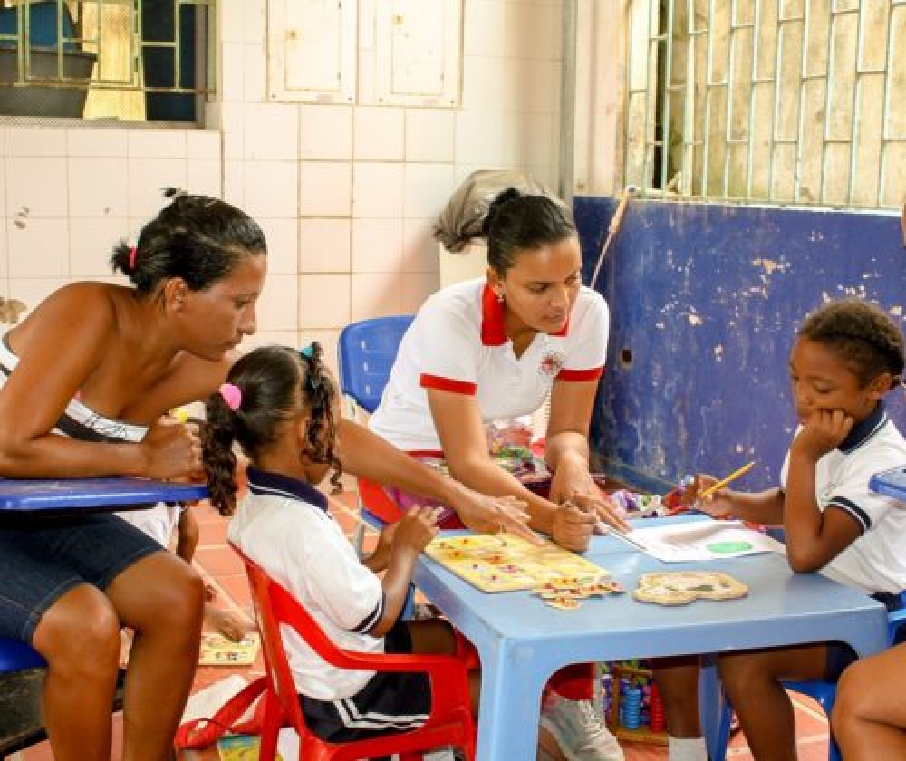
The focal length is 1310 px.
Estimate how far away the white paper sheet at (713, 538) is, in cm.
262.7
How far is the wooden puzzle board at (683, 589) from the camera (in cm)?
226.6
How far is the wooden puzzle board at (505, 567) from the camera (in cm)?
241.6
